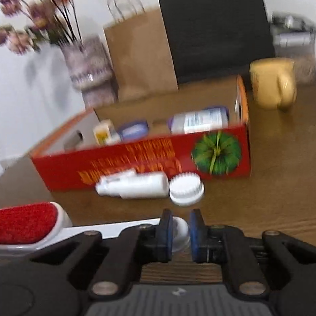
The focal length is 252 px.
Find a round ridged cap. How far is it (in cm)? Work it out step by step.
Location: (186, 187)
Edges: (169, 189), (204, 189)
Apparent span = 204 - 169 = 35 px
Actual span ≈ 4.1 cm
Distance from the camera = focal length * actual span / apparent span = 252 * 4.1 / 35 = 29.5 cm
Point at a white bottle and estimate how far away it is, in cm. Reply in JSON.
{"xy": [132, 184], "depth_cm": 30.4}
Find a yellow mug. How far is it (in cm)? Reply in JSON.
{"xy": [273, 83], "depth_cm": 45.1}
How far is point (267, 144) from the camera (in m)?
0.359
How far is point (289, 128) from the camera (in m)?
0.382
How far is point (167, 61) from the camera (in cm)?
64.6
